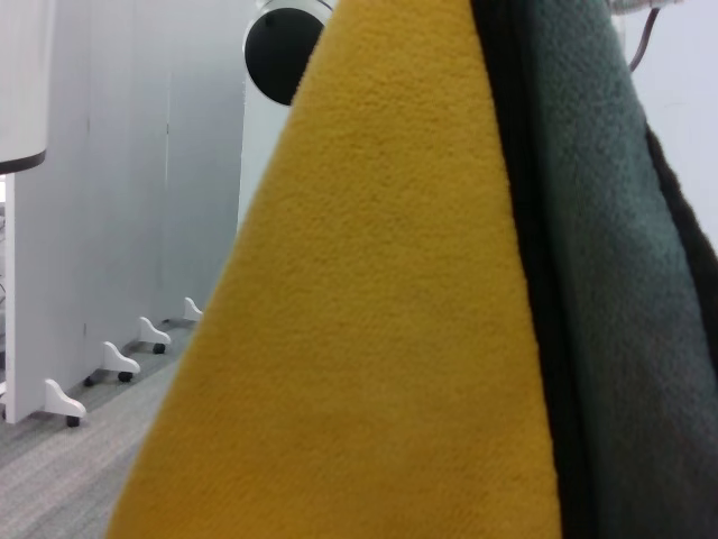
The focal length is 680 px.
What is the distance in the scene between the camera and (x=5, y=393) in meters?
1.792

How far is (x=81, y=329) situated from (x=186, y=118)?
871 millimetres

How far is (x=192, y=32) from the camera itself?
2.438 m

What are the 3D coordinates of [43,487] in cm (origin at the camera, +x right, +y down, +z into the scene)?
(-76.3, 51.1, 161.8)

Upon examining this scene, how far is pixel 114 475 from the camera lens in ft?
5.619

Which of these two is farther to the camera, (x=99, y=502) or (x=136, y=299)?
(x=136, y=299)

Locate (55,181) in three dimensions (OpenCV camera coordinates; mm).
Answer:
(-828, -240, 1826)

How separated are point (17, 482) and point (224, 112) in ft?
4.879

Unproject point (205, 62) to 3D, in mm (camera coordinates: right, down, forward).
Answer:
(-587, -764, 2499)

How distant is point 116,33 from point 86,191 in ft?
1.580

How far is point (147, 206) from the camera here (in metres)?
2.356

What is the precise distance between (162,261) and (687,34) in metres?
2.172

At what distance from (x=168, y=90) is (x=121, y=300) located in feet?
2.435

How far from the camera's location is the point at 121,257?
2.243m

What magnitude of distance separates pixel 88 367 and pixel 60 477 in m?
0.562

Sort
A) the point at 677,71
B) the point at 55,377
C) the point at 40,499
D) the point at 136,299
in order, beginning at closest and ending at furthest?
1. the point at 677,71
2. the point at 40,499
3. the point at 55,377
4. the point at 136,299

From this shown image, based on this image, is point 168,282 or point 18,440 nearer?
point 18,440

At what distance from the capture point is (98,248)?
2095 mm

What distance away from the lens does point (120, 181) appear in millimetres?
2164

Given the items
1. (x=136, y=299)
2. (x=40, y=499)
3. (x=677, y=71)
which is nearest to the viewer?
(x=677, y=71)

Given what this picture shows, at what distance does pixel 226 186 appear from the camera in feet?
8.818

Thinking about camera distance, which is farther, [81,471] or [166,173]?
[166,173]

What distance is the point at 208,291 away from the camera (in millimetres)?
2858
